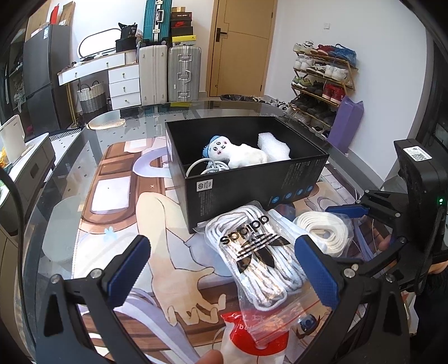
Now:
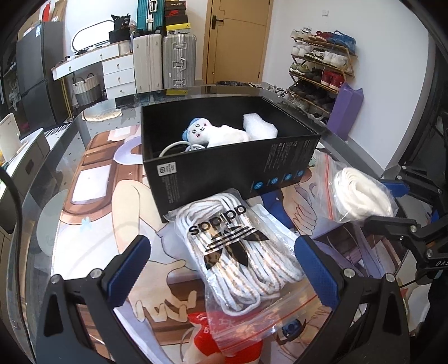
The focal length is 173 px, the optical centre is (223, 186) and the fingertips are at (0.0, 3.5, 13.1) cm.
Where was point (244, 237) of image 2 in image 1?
[269, 243]
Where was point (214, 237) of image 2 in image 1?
[243, 245]
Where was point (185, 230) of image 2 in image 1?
[216, 240]
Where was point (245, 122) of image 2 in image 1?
[260, 141]
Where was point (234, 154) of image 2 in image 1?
[261, 173]
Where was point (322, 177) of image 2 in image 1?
[328, 191]
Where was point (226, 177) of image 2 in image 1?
[249, 192]
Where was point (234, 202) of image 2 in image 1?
[258, 213]
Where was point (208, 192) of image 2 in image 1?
[233, 205]
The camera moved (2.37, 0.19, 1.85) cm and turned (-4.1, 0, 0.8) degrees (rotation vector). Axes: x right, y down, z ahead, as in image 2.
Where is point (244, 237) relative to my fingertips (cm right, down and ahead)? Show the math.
Same point in image 1: (269, 243)
Lens distortion: too large to triangulate
Depth by eye ≈ 11.2 cm
Right of the camera = (x − centre x) × depth ÷ focal length = (244 − 223) × 11.2 ÷ 173 = 1.4 cm
Down from the camera = (y − centre y) × depth ÷ focal length = (237 − 186) × 11.2 ÷ 173 = 3.3 cm
From the fingertips = (right, down, depth) − fingertips = (1.4, 3.3, 11.2) − (0.0, 3.5, 13.1) = (1.4, -0.2, -1.9) cm
Between the fingers? yes
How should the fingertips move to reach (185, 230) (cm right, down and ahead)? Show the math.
Same point in image 1: (216, 240)
Lens distortion: small
Corrected for the turn = (216, 240) rotated by (4.1, 0, -0.8) degrees = (217, 227)
Parallax in x = 217 − 185 = 32 px
Pixels from centre = 217 − 223 = -6 px
Depth = (focal length × move right − pixels from centre × move ahead) ÷ parallax = (173 × 2.37 − (-6) × 1.85) ÷ 32 = (410.01 − (-11.1)) ÷ 32 = 421.11 ÷ 32 = 13.2 cm
Right of the camera ≈ -3.0 cm
Down from the camera ≈ 3.5 cm
From the fingertips = (right, down, depth) − fingertips = (-3.0, 3.5, 13.2) − (0.0, 3.5, 13.1) = (-3.0, 0.0, 0.1) cm
Between the fingers? maybe
